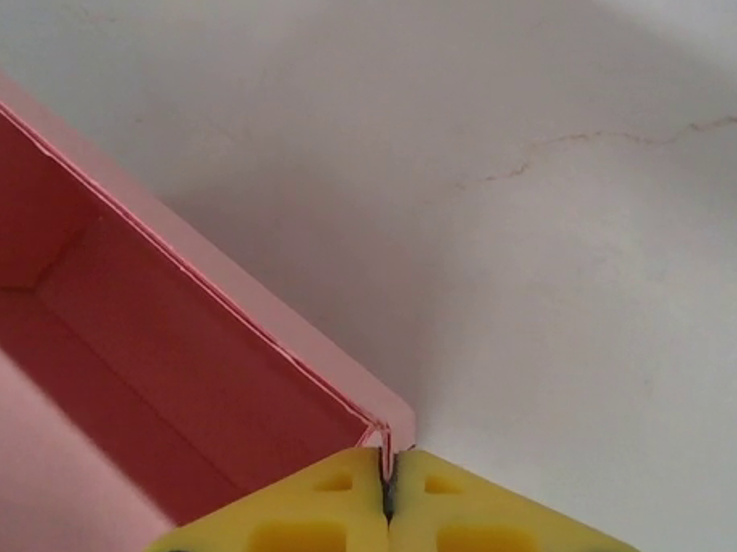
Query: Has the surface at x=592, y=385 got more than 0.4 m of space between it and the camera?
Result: no
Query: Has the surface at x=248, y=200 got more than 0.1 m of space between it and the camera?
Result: yes
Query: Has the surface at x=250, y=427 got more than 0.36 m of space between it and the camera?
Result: no
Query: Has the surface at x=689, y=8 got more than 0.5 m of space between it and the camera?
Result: no
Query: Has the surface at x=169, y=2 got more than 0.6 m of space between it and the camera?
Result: no
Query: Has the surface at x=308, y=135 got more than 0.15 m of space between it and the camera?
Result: yes
